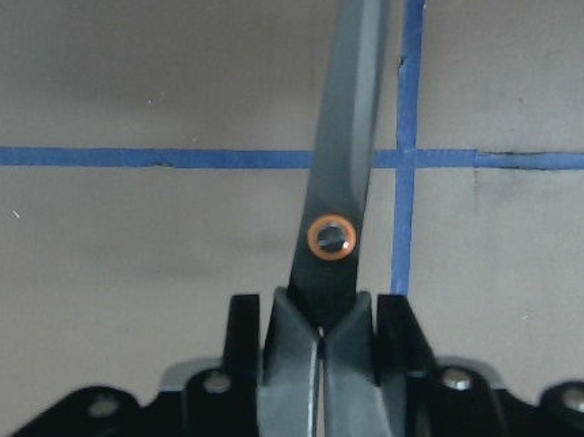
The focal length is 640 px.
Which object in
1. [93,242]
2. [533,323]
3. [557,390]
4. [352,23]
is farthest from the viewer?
[533,323]

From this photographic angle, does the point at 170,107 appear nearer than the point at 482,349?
Yes

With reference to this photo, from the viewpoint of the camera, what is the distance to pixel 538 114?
0.33m

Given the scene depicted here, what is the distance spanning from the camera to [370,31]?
133mm

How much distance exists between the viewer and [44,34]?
303 mm

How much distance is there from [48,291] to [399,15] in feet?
0.77

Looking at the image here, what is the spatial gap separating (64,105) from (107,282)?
0.323 ft

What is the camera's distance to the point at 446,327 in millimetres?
364

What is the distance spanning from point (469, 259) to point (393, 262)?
4.2 cm

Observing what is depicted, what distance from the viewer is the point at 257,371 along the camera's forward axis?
124 mm

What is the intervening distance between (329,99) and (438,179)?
0.21 meters

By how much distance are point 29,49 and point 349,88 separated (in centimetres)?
22.8

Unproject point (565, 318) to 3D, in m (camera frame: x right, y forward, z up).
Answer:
(0.153, 0.365, -0.056)

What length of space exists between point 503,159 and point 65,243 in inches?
9.26

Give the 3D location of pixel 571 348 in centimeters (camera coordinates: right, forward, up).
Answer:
(15.9, 37.1, -7.4)

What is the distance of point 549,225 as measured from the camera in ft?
1.14

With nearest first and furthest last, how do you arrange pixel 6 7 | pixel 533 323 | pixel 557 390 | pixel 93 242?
pixel 557 390, pixel 6 7, pixel 93 242, pixel 533 323

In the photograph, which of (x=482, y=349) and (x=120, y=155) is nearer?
(x=120, y=155)

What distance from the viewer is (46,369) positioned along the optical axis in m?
0.36

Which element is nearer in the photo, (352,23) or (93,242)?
(352,23)

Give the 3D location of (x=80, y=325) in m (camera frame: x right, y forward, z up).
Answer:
(-0.117, 0.354, -0.059)

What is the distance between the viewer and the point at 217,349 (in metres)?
0.36

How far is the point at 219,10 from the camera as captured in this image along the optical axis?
30.3 cm
